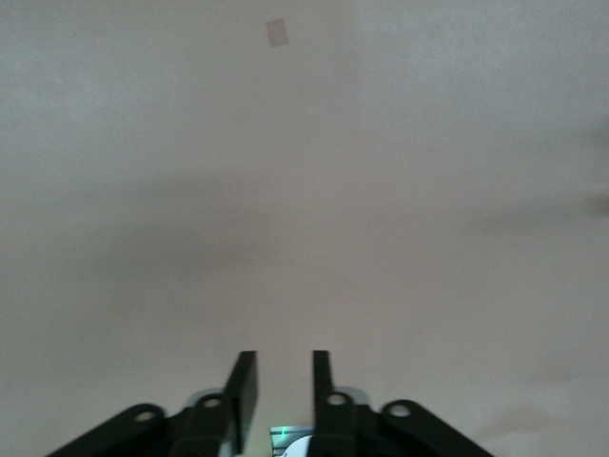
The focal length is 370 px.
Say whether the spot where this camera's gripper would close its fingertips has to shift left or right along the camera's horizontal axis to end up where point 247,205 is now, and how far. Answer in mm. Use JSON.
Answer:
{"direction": "left", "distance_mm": 76}

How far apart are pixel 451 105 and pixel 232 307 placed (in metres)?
0.44

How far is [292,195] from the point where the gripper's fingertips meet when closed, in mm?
382

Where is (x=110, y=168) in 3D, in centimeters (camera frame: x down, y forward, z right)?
(-9.0, 51.8, -27.8)

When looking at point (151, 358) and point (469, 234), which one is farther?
point (151, 358)

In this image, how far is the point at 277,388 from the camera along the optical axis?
2.098ft

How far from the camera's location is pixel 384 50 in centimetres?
46.6

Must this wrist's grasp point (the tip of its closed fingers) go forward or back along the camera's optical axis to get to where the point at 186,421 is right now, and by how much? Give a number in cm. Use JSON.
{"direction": "back", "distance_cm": 5.4}

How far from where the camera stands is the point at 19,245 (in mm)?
557

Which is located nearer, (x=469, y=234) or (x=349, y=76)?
(x=349, y=76)

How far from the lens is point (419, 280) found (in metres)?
0.57

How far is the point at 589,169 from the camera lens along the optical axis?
511 millimetres

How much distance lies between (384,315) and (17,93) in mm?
609

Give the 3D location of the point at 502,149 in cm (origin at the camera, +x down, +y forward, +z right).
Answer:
(-11.4, 50.4, 26.9)

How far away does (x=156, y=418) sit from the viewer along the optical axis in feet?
0.36

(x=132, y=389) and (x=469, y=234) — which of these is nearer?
(x=469, y=234)

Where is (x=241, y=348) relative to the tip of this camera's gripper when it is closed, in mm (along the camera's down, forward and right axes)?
(132, 450, -100)

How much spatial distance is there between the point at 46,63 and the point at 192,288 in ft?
1.18

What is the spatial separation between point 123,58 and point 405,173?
40.4 centimetres

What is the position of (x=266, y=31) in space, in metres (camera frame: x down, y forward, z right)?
(-0.252, 0.460, -0.051)

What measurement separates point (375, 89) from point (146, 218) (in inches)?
14.62

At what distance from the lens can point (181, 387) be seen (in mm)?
641

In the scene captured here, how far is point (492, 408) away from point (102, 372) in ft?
2.25

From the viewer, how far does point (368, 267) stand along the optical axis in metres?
0.56

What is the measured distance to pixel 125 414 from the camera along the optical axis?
11.0 centimetres
